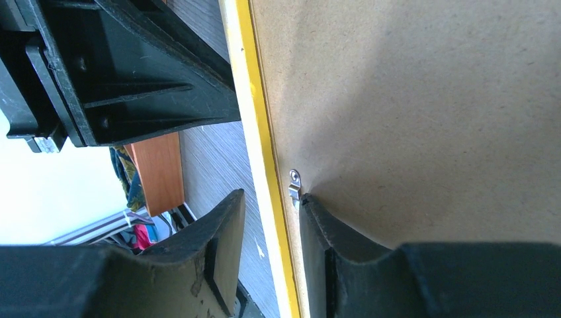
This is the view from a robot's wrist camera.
Question: How should I move, left or right, to get my gripper in line with the metal clip near column 294, row 182?
Answer: Right.

Question: Is the metal clip near column 294, row 182 beyond where the jaws end up after a 0.02 m advance along their pointing direction? Yes or no?
Answer: No.

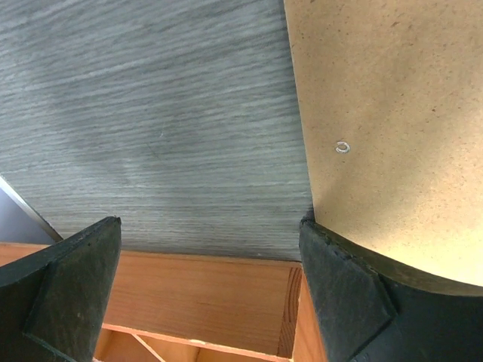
Question: How should I move, left or right, to get my gripper in line with the board near column 425, row 136?
Answer: Right.

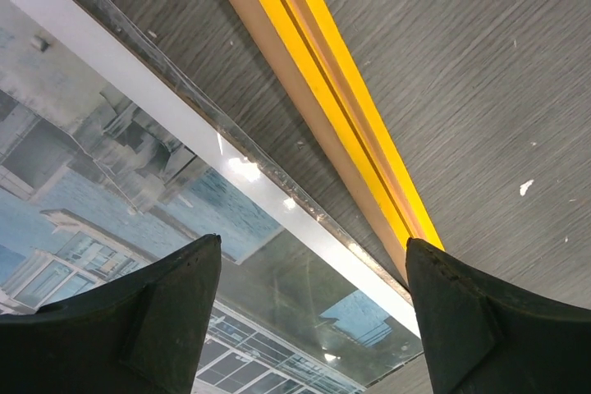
Question: How should I move, left or right, to get my gripper in line with the frame bar near column 340, row 107?
Answer: Right.

